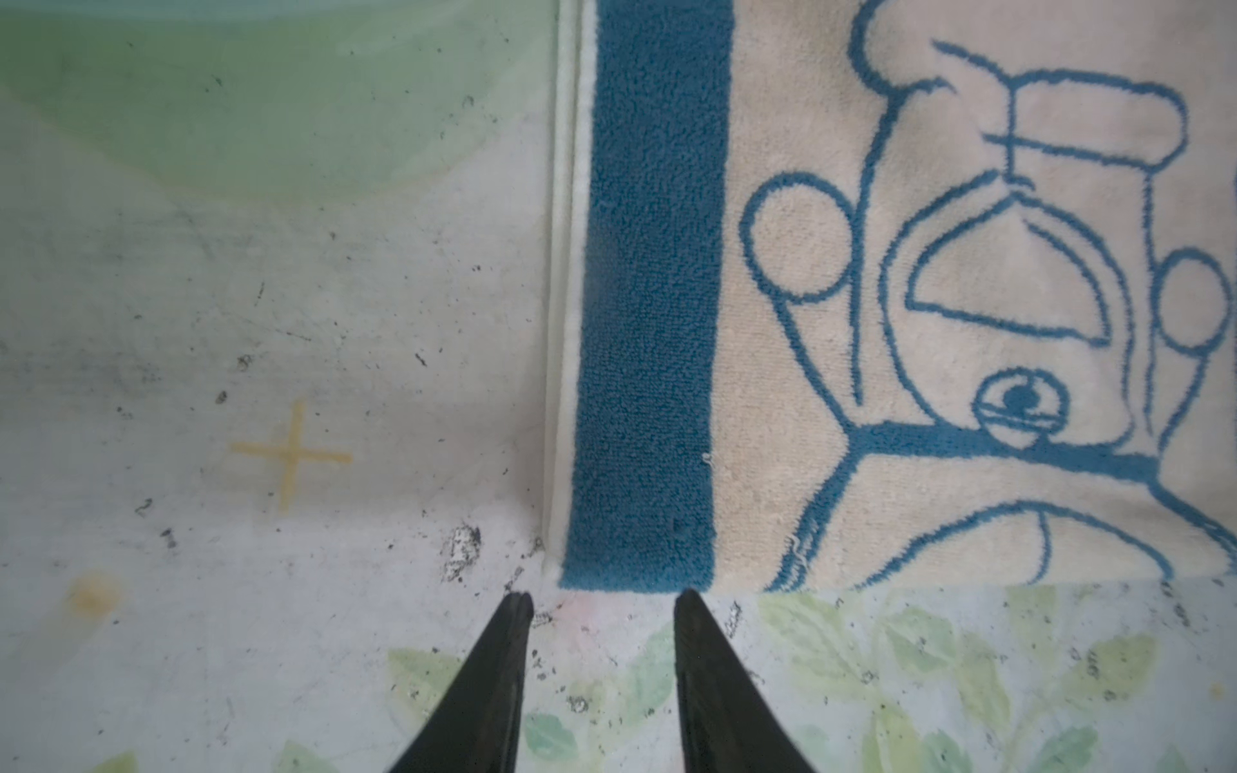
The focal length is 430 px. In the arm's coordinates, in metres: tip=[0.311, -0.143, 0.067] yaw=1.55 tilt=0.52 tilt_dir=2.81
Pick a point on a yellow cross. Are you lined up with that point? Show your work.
Yellow cross: pixel (291, 455)
Going straight down, the gripper lands at: (574, 546)
Gap right in the image: about -0.087 m
Gap up in the image: about 0.028 m
Image right, in the arm's axes = (cos(yaw), sin(yaw)) = (cos(1.55), sin(1.55)) = (0.021, 1.000)
Image up, in the arm's axes = (-sin(yaw), cos(yaw)) = (-1.000, 0.021)
Move = gap right * image right + gap up * image up = -0.087 * (0.021, 1.000) + 0.028 * (-1.000, 0.021) = (-0.030, -0.086) m
Goal = tip + move = (0.311, -0.143) + (-0.030, -0.086) = (0.281, -0.229) m
Length of the move = sqrt((-0.030)^2 + (-0.086)^2) = 0.091 m
Lined up (within 0.02 m)? 0.091 >= 0.02, so no
